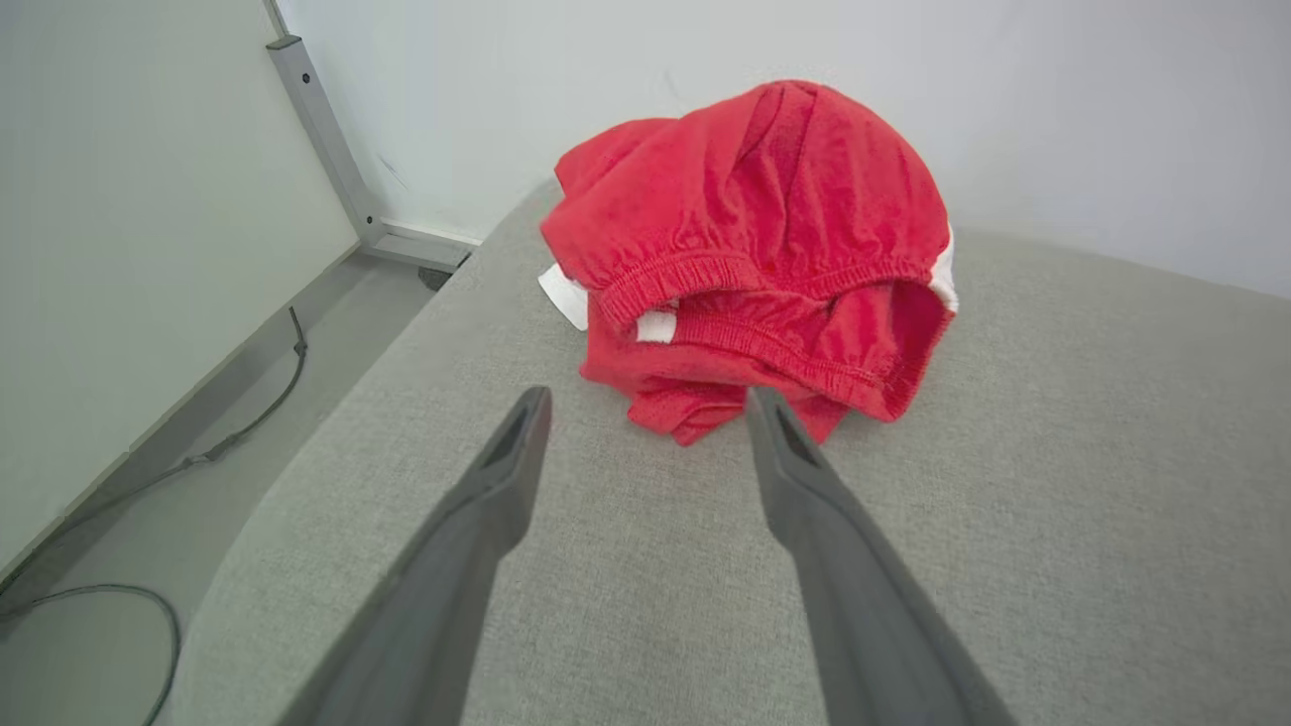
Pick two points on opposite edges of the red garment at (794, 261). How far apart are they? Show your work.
True size ≈ 21.4 cm
Opposite edges: (572, 324), (948, 219)
Size in the image = √((948 - 572)² + (324 - 219)²) = 390 px
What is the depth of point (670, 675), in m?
0.19
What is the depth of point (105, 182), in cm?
47.0
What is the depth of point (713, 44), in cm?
50.5
